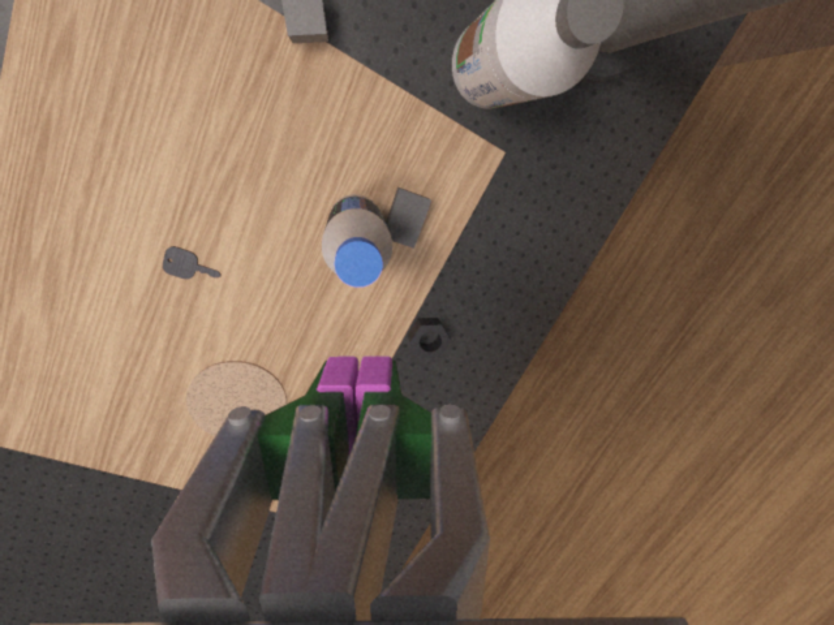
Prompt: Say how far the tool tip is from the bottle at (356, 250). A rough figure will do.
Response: approx 15 cm

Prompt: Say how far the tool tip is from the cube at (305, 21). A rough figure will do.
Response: approx 31 cm

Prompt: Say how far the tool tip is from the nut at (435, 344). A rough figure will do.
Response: approx 33 cm

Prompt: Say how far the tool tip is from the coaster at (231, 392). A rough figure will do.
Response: approx 38 cm

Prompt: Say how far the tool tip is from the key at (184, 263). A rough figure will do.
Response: approx 34 cm

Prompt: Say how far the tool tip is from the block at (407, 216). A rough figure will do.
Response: approx 29 cm

